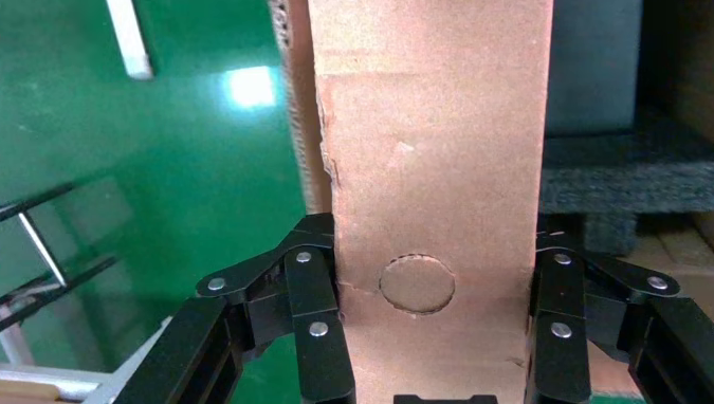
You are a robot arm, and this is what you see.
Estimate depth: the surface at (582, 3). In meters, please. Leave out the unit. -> 0.40
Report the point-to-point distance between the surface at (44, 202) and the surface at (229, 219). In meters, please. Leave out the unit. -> 0.61
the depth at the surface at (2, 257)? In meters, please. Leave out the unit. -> 1.56
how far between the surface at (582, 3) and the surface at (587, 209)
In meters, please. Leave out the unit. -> 0.19
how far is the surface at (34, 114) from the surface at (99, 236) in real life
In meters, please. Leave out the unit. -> 0.38
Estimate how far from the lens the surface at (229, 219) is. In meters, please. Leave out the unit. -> 1.25
